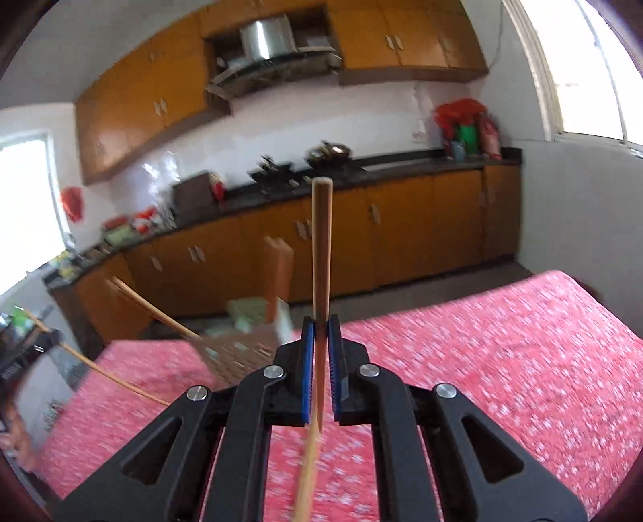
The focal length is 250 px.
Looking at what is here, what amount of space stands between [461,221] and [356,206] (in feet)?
2.334

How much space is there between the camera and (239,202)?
1.586m

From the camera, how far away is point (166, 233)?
1.509 m

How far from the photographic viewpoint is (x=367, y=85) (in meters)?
1.596

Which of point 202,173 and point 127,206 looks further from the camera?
point 127,206

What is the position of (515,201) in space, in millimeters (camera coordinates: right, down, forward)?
(1385, -425, 1335)

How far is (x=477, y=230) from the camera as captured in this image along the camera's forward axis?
4.731 ft

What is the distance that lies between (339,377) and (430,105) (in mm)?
2241

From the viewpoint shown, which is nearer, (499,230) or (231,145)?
(499,230)

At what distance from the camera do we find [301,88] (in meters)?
1.621

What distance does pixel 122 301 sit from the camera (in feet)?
4.960

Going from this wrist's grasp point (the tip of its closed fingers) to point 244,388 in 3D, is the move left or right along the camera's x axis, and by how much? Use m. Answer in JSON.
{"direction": "left", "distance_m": 0.025}

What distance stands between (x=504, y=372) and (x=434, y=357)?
0.121 m

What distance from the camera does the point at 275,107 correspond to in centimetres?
168.9

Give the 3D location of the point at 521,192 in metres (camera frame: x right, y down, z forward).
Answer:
(1.435, -0.494, 1.304)

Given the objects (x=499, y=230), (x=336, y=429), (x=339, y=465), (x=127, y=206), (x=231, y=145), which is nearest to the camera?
(x=339, y=465)

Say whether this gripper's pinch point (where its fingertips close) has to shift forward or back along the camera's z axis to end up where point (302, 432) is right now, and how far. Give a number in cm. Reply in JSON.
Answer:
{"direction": "forward", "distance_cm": 14.3}

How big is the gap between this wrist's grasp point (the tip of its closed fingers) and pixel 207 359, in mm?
250

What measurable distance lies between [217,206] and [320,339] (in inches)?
70.57

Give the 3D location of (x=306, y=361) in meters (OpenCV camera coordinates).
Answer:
(-0.005, 0.036, 0.086)

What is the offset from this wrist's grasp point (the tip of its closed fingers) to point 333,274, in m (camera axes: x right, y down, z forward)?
(0.081, 0.046, 1.478)

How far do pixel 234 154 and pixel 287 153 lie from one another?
1.497 feet

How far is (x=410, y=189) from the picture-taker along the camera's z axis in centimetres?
136.7

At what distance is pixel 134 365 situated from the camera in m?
0.432

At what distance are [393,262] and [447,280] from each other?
44.4 centimetres

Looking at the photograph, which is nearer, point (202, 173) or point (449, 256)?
point (449, 256)

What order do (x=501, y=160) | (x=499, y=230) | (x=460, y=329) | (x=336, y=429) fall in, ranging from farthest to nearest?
1. (x=499, y=230)
2. (x=501, y=160)
3. (x=460, y=329)
4. (x=336, y=429)
